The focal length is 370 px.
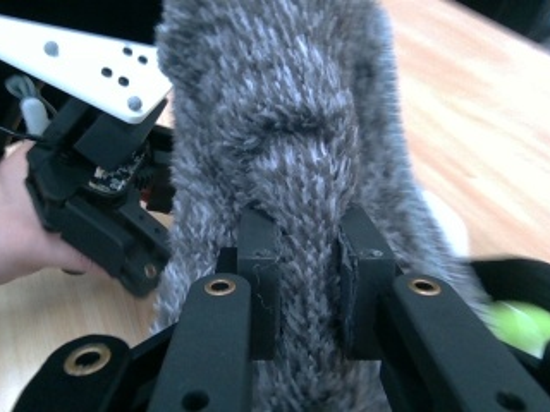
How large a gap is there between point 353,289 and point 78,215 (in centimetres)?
13.9

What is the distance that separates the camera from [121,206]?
0.596 ft

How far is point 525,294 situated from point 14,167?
25.4 centimetres

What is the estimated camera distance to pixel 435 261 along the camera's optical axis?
0.107 metres

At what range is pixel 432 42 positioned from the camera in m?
0.428

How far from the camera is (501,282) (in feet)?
0.569

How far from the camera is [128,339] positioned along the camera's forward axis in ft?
0.881

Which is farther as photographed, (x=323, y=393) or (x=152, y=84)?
(x=152, y=84)

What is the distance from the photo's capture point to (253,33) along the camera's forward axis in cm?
8.7

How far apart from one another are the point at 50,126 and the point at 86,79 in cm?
2.8

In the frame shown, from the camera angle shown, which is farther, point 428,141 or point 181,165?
point 428,141

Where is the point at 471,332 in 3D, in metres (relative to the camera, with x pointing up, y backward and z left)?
(-0.020, -0.060, -0.031)

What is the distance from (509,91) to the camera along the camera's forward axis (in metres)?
0.372

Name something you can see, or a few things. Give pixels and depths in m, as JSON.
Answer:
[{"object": "grey furry cloth", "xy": [284, 129], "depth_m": 0.088}]

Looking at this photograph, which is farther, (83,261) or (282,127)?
(83,261)

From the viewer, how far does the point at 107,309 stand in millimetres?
283

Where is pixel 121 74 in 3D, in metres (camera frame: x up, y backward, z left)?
(0.054, -0.152, 0.063)

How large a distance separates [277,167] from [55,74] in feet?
0.358
